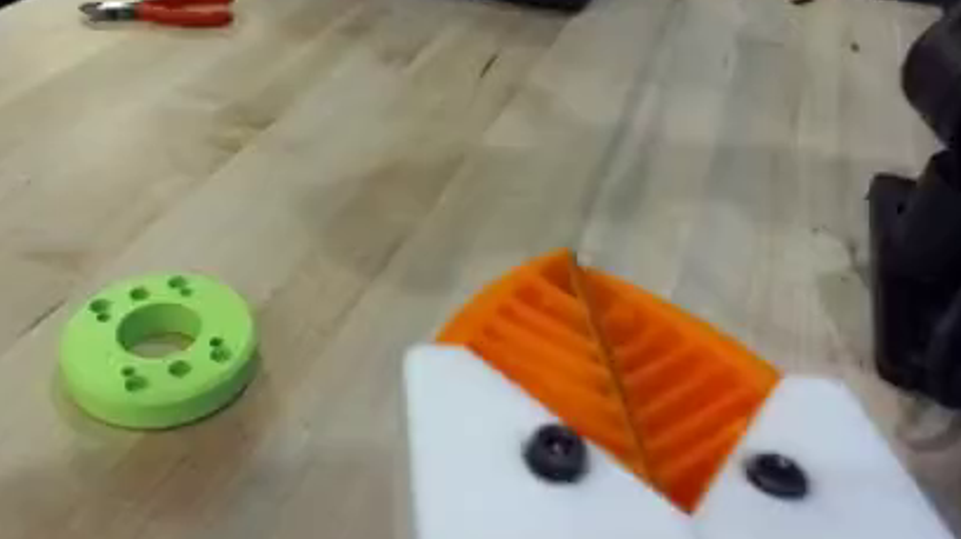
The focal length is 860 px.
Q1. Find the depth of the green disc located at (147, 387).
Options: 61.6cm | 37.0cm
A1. 37.0cm

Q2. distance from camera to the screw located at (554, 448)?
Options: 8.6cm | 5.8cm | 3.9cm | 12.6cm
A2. 12.6cm

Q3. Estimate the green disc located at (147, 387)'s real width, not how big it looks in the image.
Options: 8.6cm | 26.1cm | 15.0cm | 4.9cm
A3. 8.6cm

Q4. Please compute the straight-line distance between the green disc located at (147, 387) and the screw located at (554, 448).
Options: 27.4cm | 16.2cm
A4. 27.4cm

